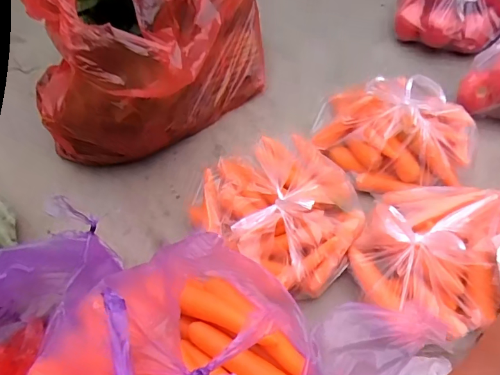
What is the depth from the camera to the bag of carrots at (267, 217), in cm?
68.2
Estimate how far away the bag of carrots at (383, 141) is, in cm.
71.2
